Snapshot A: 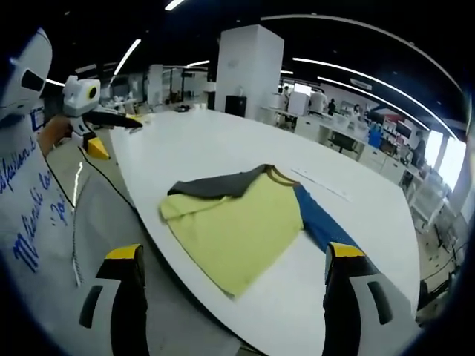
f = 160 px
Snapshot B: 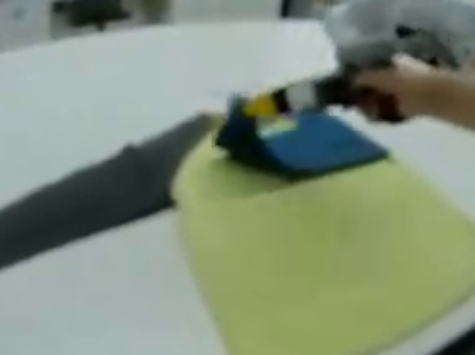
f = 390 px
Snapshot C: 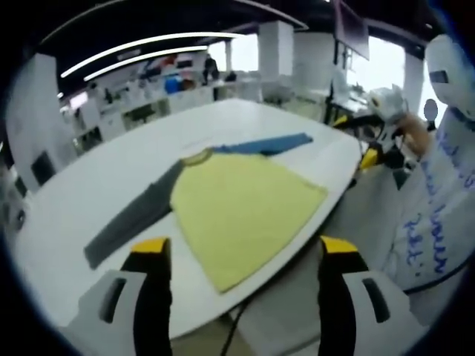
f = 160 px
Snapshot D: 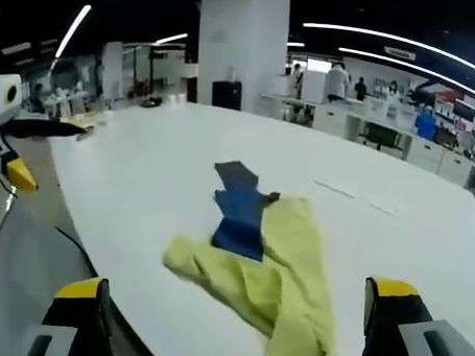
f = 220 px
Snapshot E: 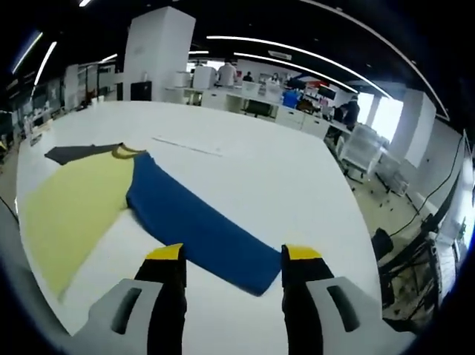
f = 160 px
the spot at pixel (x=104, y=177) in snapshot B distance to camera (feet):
1.6
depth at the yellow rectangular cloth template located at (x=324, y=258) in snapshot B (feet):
1.3
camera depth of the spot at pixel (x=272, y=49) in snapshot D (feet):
9.7
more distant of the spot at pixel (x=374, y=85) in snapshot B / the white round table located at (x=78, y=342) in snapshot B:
spot at pixel (x=374, y=85) in snapshot B
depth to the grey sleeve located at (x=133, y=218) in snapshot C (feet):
1.1
